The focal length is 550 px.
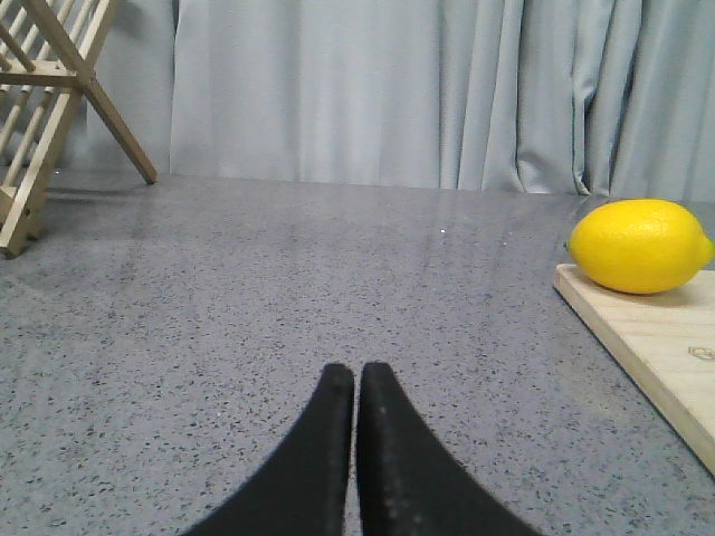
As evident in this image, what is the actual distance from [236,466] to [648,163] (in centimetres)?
72.1

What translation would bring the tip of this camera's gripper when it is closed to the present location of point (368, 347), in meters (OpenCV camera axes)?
(0.007, 0.031, 0.228)

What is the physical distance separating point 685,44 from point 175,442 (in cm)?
77.8

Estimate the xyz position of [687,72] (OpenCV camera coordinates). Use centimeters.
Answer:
(44.1, -23.3, 74.4)

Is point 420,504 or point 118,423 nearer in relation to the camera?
point 420,504

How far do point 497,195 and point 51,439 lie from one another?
2.006 feet

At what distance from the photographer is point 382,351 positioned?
0.340 m

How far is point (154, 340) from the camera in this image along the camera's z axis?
1.122ft

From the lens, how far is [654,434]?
0.274 metres

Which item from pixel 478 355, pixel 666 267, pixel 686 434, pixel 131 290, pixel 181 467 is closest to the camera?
pixel 181 467

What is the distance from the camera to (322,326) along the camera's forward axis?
36.7 cm

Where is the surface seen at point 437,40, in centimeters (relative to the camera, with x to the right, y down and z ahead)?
(10.4, -26.8, 72.3)

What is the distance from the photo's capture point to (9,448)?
0.246 m

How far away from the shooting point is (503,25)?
691mm

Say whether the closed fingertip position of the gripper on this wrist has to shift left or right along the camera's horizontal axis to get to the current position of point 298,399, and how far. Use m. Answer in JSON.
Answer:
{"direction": "left", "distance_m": 0.031}

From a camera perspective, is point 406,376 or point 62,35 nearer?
point 406,376

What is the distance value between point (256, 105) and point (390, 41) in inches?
7.77

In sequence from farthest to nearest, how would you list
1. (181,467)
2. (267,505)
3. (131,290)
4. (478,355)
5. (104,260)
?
(104,260) → (131,290) → (478,355) → (181,467) → (267,505)

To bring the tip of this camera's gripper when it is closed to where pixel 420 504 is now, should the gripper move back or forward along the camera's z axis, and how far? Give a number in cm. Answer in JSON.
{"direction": "back", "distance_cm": 4.9}

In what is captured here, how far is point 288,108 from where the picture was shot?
0.759 meters

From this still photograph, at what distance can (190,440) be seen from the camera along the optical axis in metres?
0.256

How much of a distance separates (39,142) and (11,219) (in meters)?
0.080

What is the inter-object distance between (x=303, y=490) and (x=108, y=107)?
23.98 inches

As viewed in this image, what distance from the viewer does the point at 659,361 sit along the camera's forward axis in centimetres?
30.6

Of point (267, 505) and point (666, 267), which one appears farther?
point (666, 267)

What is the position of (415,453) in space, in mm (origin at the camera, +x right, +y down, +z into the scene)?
(8, 30, 79)

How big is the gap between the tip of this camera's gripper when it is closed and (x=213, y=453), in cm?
15.9
